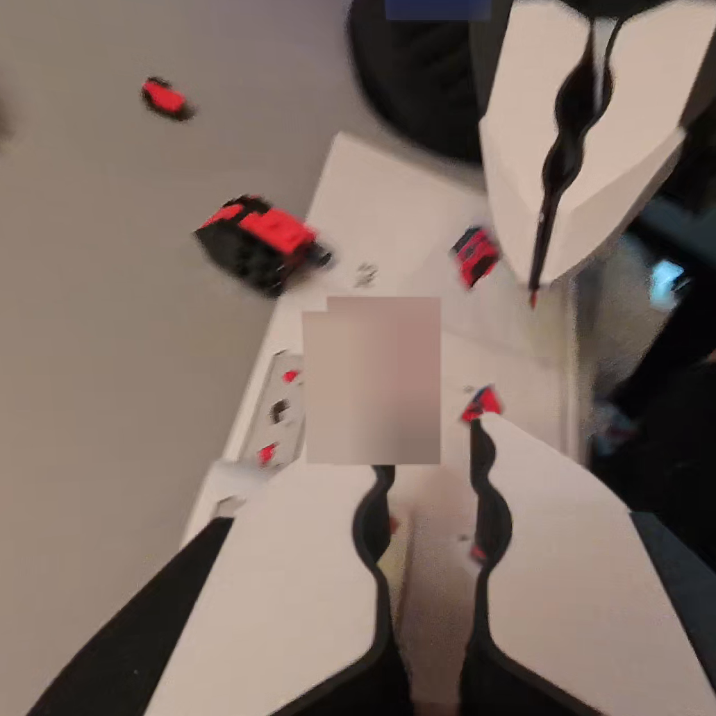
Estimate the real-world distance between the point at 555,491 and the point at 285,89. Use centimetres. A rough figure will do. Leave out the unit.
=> 26
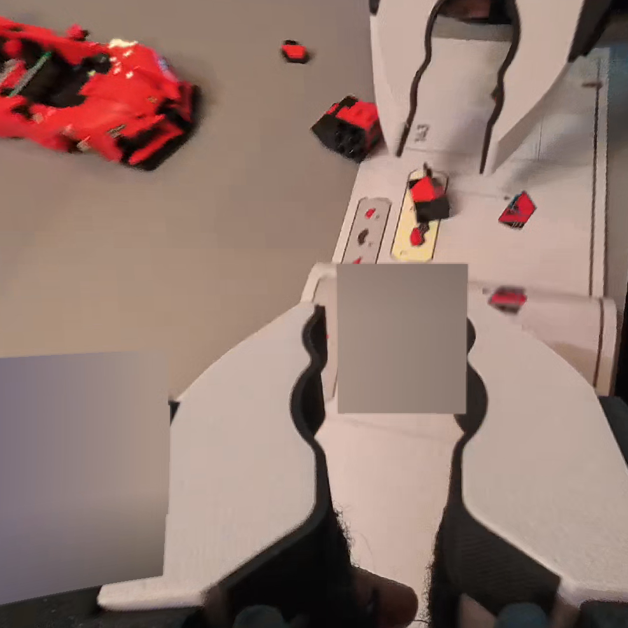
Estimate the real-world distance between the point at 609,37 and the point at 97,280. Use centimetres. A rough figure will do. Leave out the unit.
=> 32
